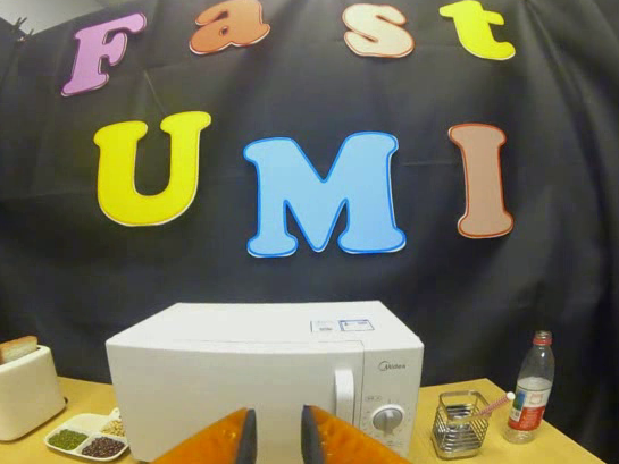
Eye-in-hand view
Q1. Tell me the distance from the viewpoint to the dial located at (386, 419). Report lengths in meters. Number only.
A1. 0.385

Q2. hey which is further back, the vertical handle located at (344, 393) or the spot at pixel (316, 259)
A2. spot at pixel (316, 259)

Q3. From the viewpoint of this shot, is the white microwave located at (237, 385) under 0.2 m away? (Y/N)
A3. N

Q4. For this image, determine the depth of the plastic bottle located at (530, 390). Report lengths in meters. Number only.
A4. 0.431

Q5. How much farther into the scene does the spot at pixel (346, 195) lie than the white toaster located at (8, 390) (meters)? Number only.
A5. 0.395

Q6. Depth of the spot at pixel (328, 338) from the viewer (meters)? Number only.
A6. 0.426

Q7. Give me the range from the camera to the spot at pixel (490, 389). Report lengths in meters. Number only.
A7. 0.664

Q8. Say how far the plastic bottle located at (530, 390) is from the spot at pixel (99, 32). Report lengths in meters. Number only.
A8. 1.463

